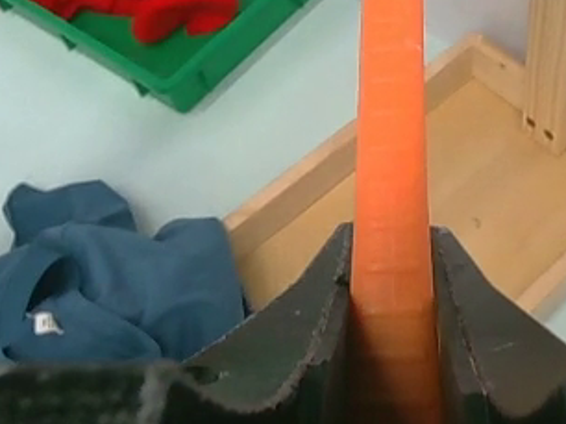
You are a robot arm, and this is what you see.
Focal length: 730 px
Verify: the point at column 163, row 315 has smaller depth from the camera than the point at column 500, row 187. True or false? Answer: true
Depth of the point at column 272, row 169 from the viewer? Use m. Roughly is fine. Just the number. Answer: 0.72
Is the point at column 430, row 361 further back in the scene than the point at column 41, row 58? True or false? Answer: false
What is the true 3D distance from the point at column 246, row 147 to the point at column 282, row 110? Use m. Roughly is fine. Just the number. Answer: 0.06
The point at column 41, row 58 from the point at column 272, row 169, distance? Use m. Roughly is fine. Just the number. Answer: 0.33
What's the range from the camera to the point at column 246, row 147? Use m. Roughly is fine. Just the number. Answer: 0.74
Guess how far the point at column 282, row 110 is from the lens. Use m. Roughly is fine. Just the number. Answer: 0.76
